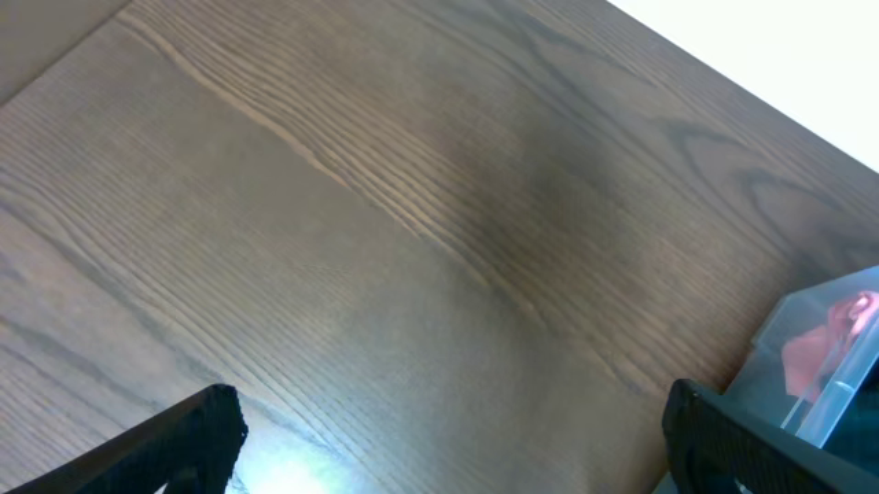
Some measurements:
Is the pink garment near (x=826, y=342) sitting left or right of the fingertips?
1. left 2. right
2
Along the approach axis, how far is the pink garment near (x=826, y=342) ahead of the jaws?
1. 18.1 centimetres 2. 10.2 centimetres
1
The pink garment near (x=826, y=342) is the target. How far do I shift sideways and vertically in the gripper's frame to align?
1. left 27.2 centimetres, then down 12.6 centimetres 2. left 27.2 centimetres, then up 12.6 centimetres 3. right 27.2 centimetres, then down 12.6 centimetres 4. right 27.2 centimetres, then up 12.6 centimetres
3
